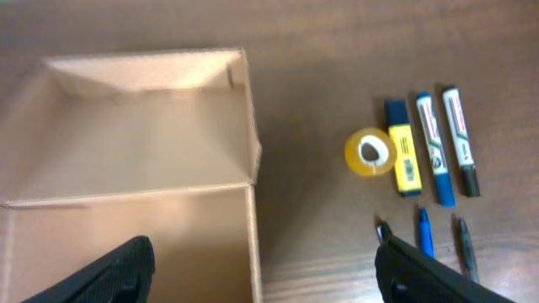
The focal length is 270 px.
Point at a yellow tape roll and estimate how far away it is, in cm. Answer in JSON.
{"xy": [373, 137], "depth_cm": 32.1}
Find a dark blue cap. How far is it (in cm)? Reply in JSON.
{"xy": [442, 180], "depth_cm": 32.0}
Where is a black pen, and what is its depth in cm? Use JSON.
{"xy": [468, 256], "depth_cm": 31.2}
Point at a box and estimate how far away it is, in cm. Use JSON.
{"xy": [130, 146], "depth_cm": 25.3}
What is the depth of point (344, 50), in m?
0.360
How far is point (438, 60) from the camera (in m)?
0.363
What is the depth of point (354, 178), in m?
0.330
